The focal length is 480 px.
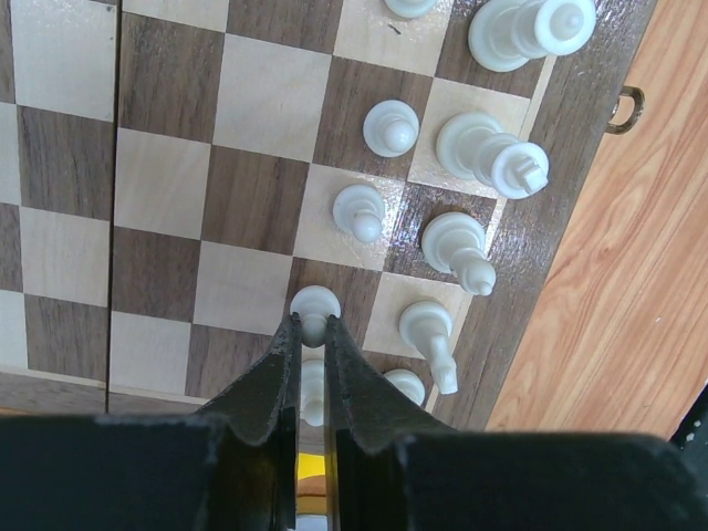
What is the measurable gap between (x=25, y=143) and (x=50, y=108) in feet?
0.04

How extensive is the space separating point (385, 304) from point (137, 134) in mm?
95

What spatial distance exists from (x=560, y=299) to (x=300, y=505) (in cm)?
14.6

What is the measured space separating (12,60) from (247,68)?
0.07 metres

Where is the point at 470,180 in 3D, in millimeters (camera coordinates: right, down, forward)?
(36, -26, 151)

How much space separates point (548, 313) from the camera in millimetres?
200

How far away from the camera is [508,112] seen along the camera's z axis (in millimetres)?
144

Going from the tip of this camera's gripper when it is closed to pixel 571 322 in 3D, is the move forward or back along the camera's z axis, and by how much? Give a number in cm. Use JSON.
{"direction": "forward", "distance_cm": 5.4}

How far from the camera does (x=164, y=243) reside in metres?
0.15

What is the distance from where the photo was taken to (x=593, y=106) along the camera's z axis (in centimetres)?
14.6

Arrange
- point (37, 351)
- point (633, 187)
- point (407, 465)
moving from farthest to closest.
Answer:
point (633, 187)
point (37, 351)
point (407, 465)

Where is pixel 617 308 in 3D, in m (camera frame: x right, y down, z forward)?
(0.107, 0.017, 0.202)

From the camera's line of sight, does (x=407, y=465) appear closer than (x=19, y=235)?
Yes

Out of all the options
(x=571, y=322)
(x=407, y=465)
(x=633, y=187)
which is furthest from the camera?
(x=571, y=322)

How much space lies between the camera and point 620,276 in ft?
0.65

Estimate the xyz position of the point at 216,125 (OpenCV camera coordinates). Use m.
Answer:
(-0.040, -0.041, 0.138)

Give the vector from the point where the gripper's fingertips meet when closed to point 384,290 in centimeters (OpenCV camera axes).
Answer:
(2.2, -1.0, 1.4)

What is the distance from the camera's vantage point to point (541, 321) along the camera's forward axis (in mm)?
201

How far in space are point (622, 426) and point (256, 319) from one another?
17.8 cm

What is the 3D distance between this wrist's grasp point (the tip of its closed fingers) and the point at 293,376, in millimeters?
52

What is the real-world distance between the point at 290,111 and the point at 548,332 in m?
0.14

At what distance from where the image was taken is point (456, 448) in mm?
34

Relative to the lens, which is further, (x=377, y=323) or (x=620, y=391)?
(x=620, y=391)

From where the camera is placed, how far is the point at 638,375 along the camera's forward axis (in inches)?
8.50

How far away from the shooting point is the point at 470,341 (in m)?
0.17

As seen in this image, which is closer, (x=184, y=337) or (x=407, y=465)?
(x=407, y=465)

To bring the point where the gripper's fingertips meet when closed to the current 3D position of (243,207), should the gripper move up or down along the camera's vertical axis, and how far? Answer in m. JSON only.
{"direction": "up", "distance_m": 0.037}
